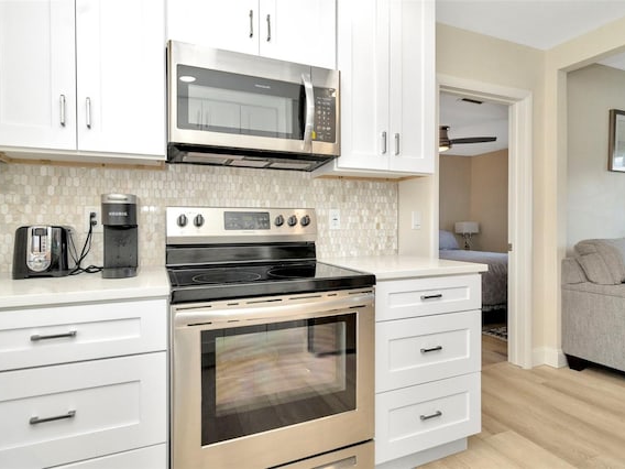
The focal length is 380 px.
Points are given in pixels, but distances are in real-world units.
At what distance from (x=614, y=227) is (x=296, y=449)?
3532 millimetres

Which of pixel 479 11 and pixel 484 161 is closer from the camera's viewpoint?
pixel 479 11

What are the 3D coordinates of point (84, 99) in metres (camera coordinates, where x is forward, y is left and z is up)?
(1.42, 0.86, 0.51)

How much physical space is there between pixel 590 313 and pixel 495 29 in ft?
7.17

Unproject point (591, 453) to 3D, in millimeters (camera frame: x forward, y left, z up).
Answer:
(1877, -1355, -1062)

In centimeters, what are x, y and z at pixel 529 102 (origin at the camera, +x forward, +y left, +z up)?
(299, -169, 102)

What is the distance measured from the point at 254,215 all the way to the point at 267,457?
3.54 ft

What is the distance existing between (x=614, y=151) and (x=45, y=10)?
416 cm

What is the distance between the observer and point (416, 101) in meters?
2.05

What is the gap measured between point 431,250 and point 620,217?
92.0 inches

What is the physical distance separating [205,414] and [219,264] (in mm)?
729

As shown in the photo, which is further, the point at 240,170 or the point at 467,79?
the point at 467,79

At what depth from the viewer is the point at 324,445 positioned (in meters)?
1.50

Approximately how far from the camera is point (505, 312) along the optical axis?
175 inches

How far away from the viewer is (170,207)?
1.80 metres

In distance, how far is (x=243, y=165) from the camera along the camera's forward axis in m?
2.00

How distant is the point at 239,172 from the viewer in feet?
6.60

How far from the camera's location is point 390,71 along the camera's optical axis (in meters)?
1.96

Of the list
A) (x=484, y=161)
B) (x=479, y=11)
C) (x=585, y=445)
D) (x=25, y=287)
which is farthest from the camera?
(x=484, y=161)

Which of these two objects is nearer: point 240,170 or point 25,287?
point 25,287

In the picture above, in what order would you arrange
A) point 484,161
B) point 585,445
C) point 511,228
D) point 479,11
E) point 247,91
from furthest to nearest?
point 484,161
point 511,228
point 479,11
point 585,445
point 247,91

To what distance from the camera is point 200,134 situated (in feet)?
5.08

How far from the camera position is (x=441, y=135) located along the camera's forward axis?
455 centimetres
